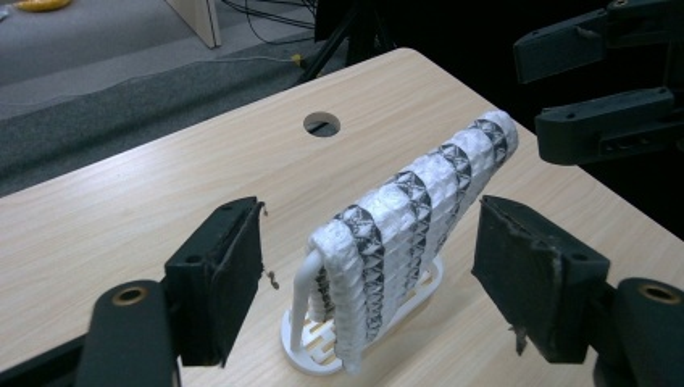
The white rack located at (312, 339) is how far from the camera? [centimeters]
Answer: about 29.1 cm
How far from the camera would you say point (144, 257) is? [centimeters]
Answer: about 32.9 cm
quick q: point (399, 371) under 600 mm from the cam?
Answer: yes
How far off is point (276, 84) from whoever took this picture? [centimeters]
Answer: about 146.8 cm
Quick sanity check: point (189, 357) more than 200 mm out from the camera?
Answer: no
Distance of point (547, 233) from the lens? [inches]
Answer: about 3.0 in
